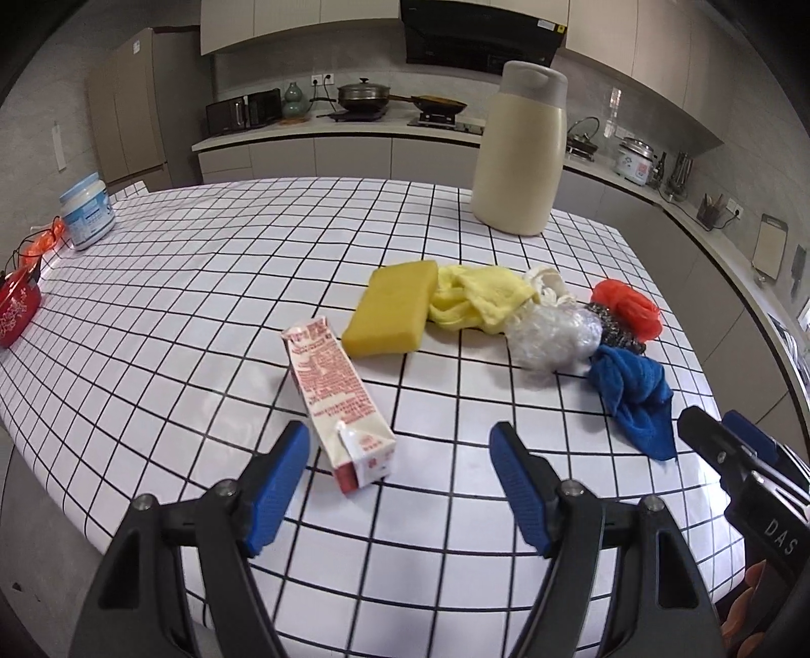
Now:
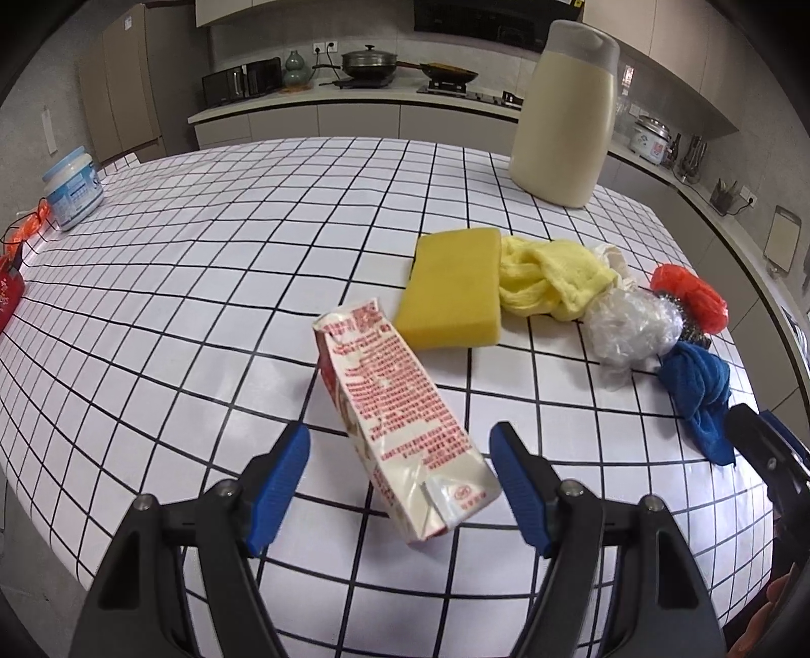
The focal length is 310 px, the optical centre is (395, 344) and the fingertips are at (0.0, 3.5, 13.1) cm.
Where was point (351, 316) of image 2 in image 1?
[306, 328]
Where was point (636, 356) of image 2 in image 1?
[551, 359]
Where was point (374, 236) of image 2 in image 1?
[342, 269]
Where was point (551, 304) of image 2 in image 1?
[475, 319]
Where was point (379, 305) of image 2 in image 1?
[326, 321]
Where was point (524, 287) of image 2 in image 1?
[452, 307]
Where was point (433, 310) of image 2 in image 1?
[371, 326]
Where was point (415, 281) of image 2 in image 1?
[362, 305]
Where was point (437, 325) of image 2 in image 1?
[371, 337]
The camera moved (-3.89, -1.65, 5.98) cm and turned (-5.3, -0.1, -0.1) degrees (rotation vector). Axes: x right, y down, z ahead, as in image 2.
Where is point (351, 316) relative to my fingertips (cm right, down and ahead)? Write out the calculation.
Match in image 1: (306, 328)
Lens distortion: small
Corrected for the turn = (306, 328) rotated by (5.3, 0.1, 0.1) degrees = (306, 299)
Shift in x = 306 - 351 = -45 px
Pixels from centre = 306 - 395 = -89 px
Depth = (focal length * move right - pixels from centre * move ahead) / shift = (310 * (-3.89) - (-89) * 5.98) / (-45) = (-1205.9 - (-532.22)) / (-45) = -673.68 / (-45) = 15.0 cm
Right of the camera = (x - centre x) * depth / focal length = (351 - 395) * 15.0 / 310 = -2.1 cm
Down from the camera = (y - centre y) * depth / focal length = (316 - 344) * 15.0 / 310 = -1.4 cm
Offset = (right, down, depth) - fingertips = (-2.1, -1.4, 15.0) - (0.0, 3.5, 13.1) = (-2.1, -4.9, 1.9) cm
Would the fingertips close on that exact spot? no
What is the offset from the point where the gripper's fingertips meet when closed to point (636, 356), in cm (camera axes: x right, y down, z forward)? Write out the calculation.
Match in image 1: (551, 359)
Lens distortion: too large to triangulate
Depth by eye ≈ 16.2 cm
Right of the camera ≈ 16.3 cm
Down from the camera ≈ 0.8 cm
Offset = (right, down, depth) - fingertips = (16.3, 0.8, 16.2) - (0.0, 3.5, 13.1) = (16.3, -2.7, 3.1) cm
Would the fingertips close on that exact spot? no
